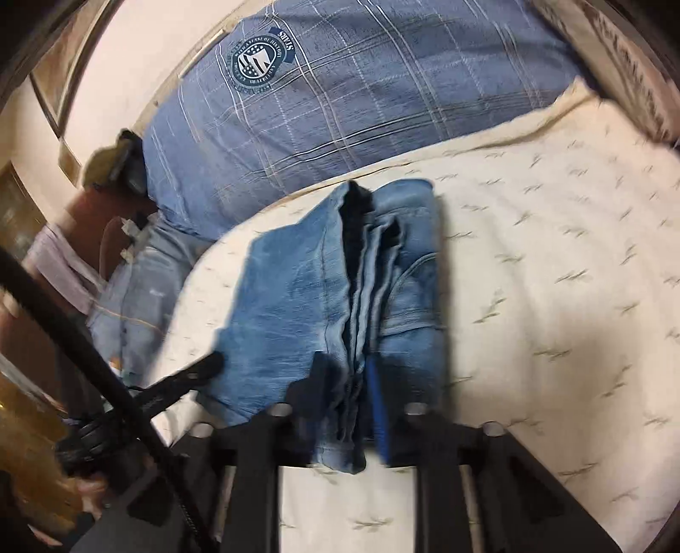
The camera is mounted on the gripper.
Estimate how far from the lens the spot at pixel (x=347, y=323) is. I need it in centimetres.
13.2
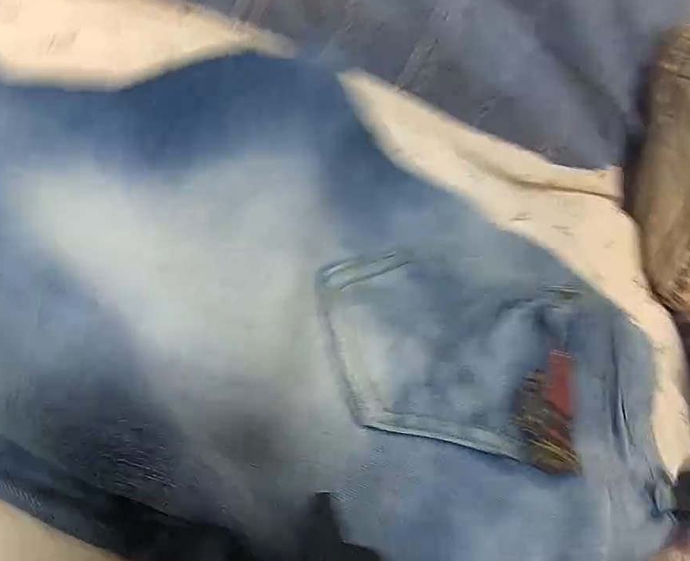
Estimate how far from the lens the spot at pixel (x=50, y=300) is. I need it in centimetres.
14.0
